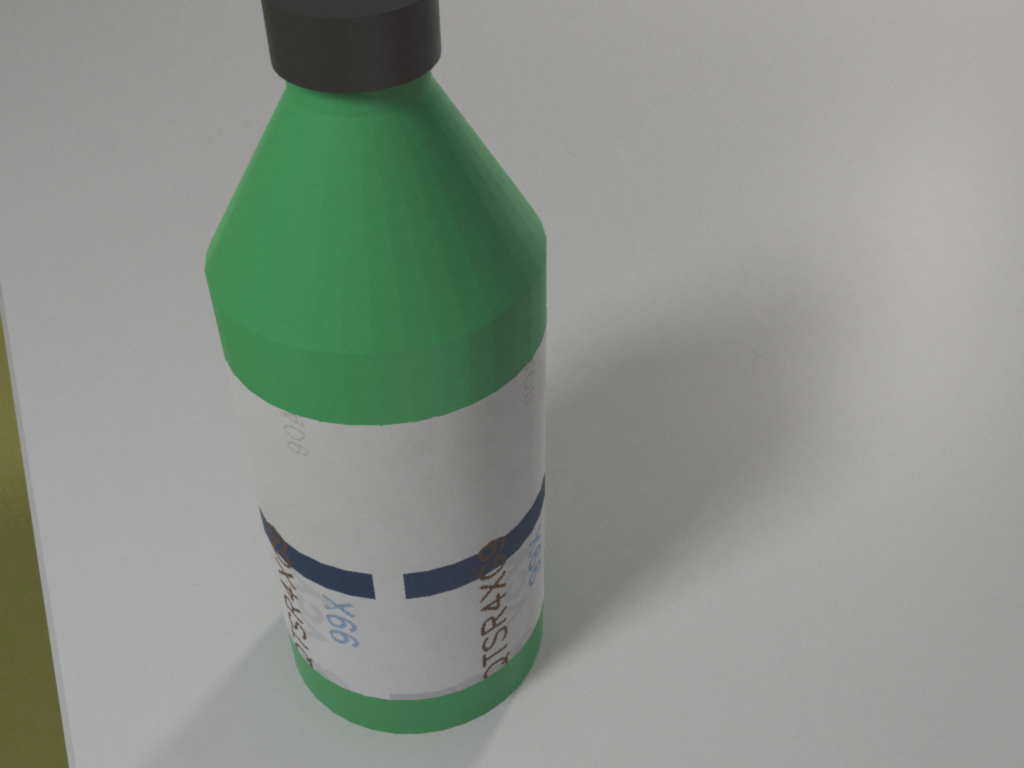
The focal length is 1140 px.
Q: In the actual world, the bottle at (388, 372) is how far from point (522, 330)?
A: approx. 0.029 m
Q: Compute the depth of the bottle at (388, 372) in camera coordinates.
A: approx. 0.206 m
Q: Estimate the camera's range to point (462, 88).
A: approx. 0.544 m
